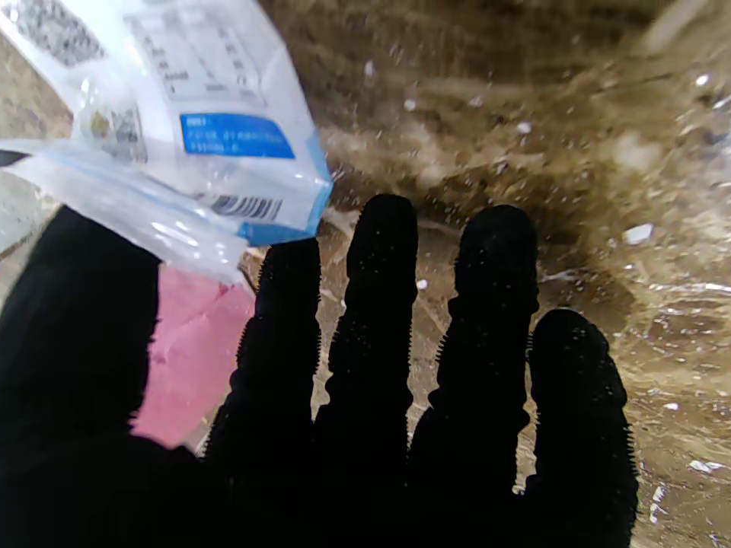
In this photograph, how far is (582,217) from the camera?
10.5 centimetres

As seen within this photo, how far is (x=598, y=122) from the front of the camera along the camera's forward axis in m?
0.09

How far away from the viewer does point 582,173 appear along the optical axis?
0.320ft

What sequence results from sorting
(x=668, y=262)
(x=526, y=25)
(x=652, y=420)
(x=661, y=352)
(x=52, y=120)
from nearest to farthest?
(x=526, y=25) < (x=668, y=262) < (x=661, y=352) < (x=652, y=420) < (x=52, y=120)

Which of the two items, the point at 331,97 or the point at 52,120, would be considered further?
the point at 52,120

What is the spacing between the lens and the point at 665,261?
0.10m

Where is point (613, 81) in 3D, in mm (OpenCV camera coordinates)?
(46, -36, 83)

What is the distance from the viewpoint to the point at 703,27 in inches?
2.85

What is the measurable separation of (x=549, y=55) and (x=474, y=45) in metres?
0.01

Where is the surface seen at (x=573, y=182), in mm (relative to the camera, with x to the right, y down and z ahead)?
(47, -21, 100)

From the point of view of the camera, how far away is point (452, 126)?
10.1 centimetres

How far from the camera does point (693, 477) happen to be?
0.532ft

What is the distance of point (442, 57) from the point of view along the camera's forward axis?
9.1 centimetres

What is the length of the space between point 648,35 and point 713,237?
47 millimetres

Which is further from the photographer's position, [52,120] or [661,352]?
[52,120]

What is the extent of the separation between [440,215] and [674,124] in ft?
0.18

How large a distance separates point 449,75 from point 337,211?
0.06 m
